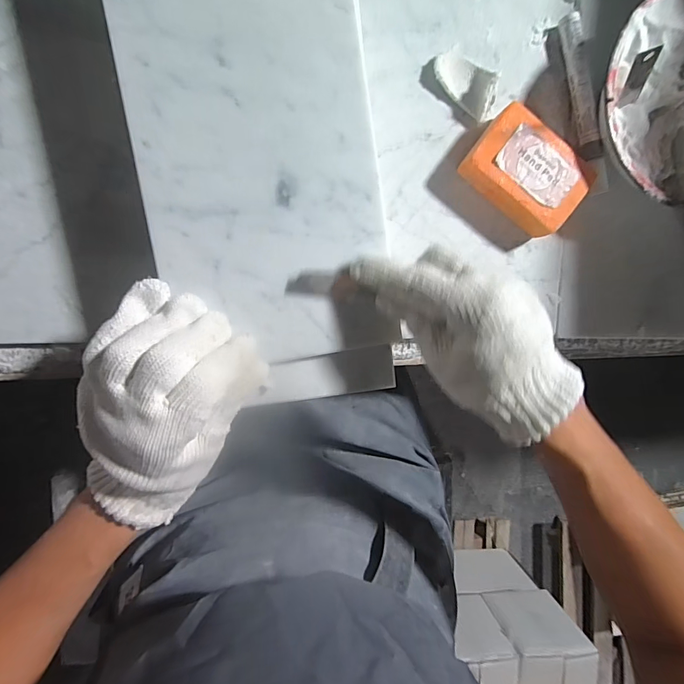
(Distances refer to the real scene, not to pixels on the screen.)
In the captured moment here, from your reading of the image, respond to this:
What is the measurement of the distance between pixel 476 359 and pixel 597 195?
0.758 feet

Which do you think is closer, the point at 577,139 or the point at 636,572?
the point at 636,572

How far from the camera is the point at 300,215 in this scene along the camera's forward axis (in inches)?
10.08

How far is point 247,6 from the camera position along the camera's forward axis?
0.787 ft

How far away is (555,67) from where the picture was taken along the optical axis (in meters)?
0.343

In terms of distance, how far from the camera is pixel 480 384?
23.5cm

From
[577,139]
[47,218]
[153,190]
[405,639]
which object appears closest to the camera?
[405,639]

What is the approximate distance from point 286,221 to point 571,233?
0.847ft

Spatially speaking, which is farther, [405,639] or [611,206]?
[611,206]

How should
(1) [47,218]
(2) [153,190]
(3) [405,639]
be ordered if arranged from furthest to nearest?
1. (1) [47,218]
2. (2) [153,190]
3. (3) [405,639]

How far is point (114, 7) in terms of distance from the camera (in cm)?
22.9

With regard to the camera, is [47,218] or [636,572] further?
[47,218]

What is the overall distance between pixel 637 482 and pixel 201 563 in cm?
31.0

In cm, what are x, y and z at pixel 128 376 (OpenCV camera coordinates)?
(-11.9, 1.9, 21.5)

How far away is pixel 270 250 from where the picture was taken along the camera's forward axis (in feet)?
0.837

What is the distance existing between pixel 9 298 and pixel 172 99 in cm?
20.2

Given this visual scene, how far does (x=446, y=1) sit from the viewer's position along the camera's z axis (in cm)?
32.5

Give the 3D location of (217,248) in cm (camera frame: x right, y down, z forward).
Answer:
(-8.1, -6.0, 25.1)

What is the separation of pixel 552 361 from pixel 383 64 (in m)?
0.265

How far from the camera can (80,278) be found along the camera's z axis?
305 millimetres

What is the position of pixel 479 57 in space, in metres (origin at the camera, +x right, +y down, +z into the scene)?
(0.113, -0.238, 0.335)

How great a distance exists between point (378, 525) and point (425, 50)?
0.399m

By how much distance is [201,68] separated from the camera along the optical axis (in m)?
0.239
